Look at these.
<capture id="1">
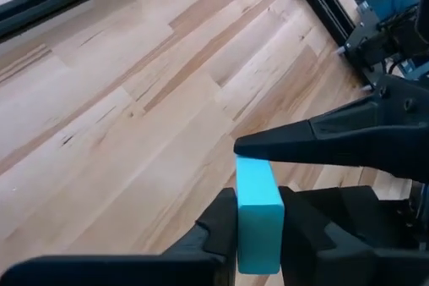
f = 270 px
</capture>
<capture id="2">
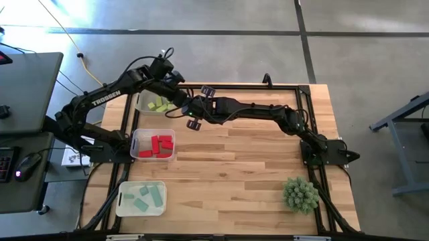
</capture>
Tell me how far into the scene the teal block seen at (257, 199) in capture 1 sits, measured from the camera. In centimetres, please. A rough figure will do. 9
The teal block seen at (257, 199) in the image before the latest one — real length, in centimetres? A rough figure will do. 4
